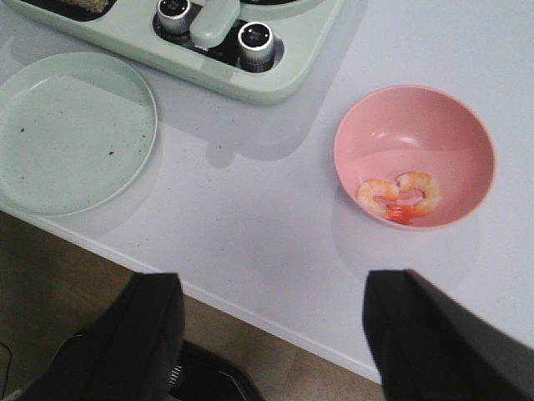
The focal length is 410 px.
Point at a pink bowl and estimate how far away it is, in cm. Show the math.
Pixel: (405, 129)
Edge pixels: (414, 86), (414, 229)
Apparent span = 229 - 86 = 143 px
Real span ≈ 12.8 cm
Distance from the camera = focal length × real span / apparent span = 410 × 12.8 / 143 = 36.7 cm
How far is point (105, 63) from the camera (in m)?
0.444
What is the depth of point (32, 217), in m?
0.400
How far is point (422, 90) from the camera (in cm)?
37.0
